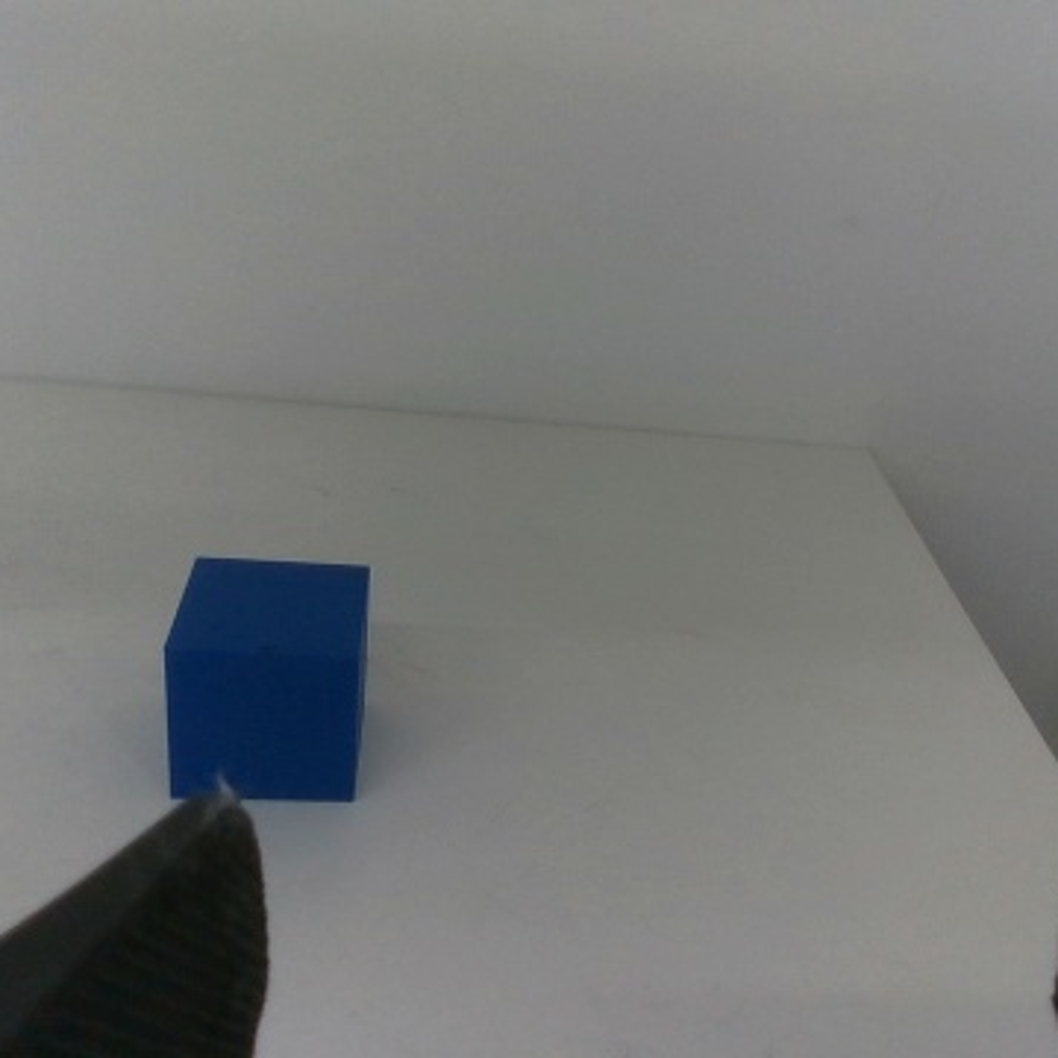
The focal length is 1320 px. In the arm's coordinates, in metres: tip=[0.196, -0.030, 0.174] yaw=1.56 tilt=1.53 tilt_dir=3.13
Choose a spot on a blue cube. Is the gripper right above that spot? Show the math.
Blue cube: at (271, 677)
Spot straight below the gripper: below the picture
Gap right in the picture ≈ -0.086 m
Gap up in the picture ≈ 0.221 m
Picture right, in the arm's axes = (cos(yaw), sin(yaw)) = (cos(1.56), sin(1.56)) = (0.011, 1.000)
Picture up, in the arm's axes = (-sin(yaw), cos(yaw)) = (-1.000, 0.011)
Move = gap right * picture right + gap up * picture up = -0.086 * (0.011, 1.000) + 0.221 * (-1.000, 0.011) = (-0.222, -0.084) m
Target = tip + move = (0.196, -0.030) + (-0.222, -0.084) = (-0.026, -0.114) m
Length of the move = sqrt((-0.222)^2 + (-0.084)^2) = 0.237 m
Lined up (within 0.02 m)? 0.237 >= 0.02, so no
